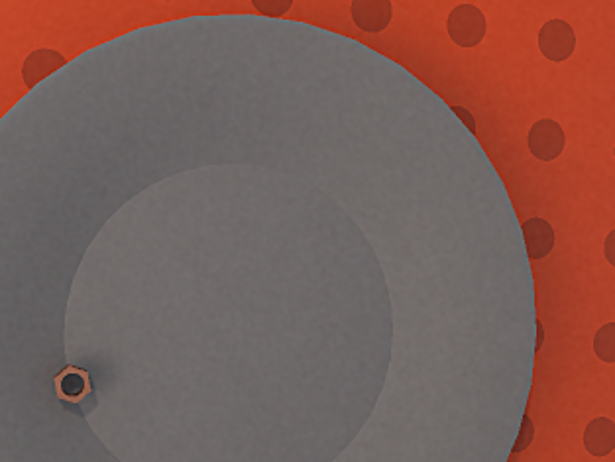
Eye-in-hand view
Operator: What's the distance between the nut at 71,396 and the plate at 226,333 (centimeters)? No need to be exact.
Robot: Approximately 5 centimeters.
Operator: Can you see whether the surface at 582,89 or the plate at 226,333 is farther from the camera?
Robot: The surface at 582,89.
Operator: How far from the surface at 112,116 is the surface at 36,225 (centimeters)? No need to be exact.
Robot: Approximately 4 centimeters.
